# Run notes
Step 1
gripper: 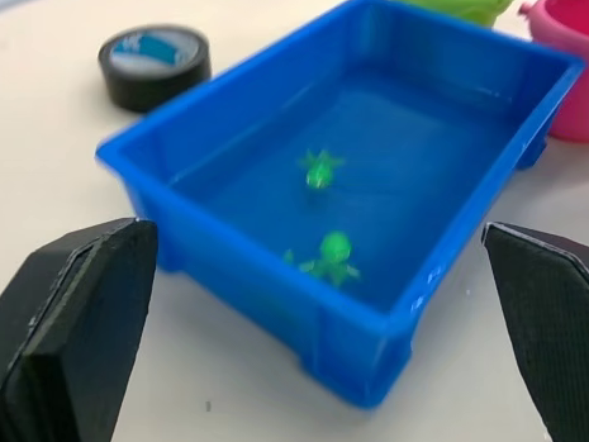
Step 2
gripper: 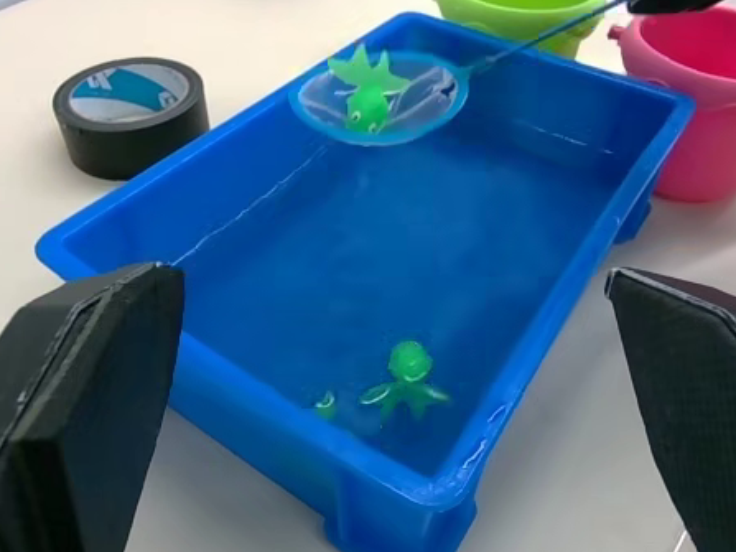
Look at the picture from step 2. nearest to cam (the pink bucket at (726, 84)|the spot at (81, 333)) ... the spot at (81, 333)
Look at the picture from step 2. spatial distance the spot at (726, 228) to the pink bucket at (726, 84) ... 3.7 inches
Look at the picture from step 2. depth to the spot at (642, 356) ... 3.6 inches
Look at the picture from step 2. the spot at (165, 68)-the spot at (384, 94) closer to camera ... the spot at (384, 94)
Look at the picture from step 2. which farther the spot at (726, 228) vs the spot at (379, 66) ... the spot at (726, 228)
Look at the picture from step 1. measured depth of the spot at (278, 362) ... 10.3 inches
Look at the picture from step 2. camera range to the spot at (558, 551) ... 9.8 inches
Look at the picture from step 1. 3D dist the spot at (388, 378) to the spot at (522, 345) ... 6.2 inches
